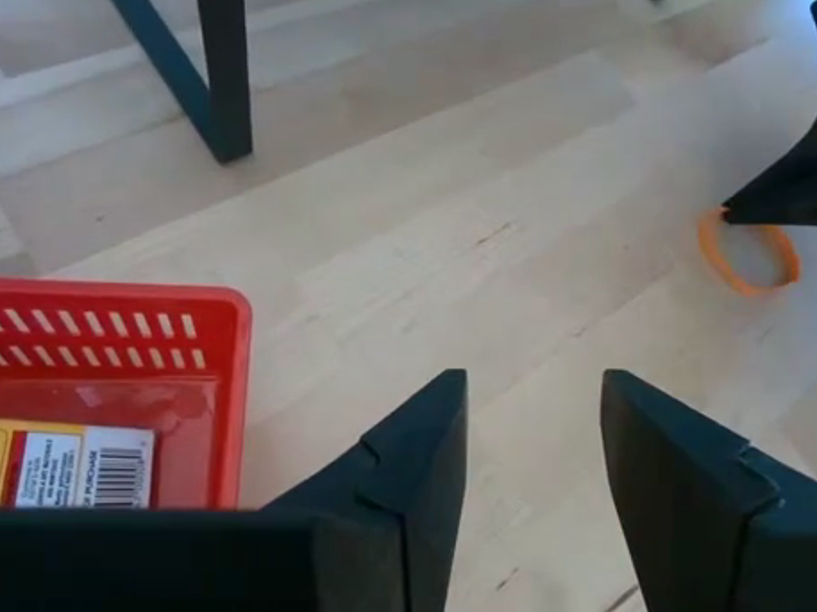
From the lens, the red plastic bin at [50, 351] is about 8 inches away.
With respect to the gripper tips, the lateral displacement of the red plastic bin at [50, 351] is 6 inches to the left.
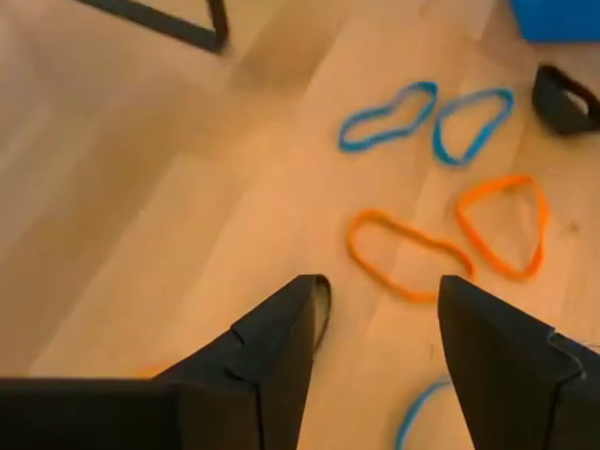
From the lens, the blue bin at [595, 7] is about 11 inches away.
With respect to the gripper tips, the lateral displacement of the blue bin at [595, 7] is 6 inches to the right.
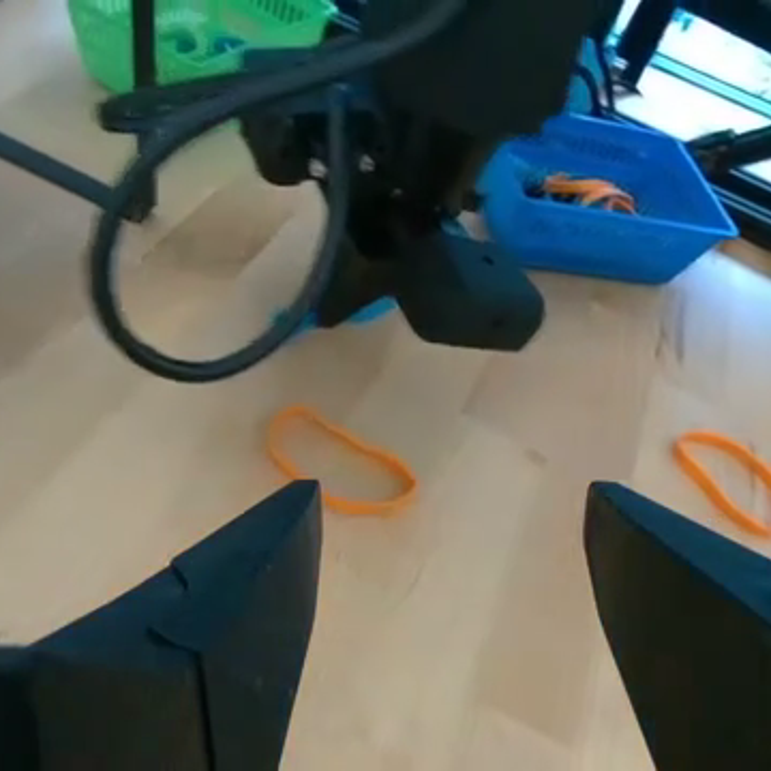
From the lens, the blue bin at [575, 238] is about 17 inches away.
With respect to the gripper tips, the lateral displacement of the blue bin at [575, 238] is 4 inches to the right.
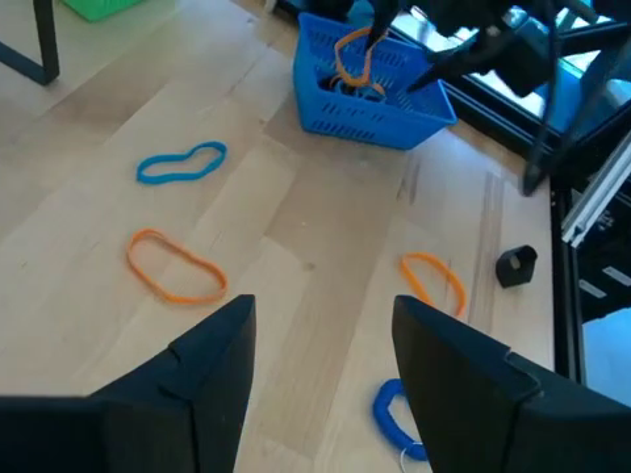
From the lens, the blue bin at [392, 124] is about 16 inches away.
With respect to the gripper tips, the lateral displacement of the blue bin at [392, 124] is 4 inches to the right.
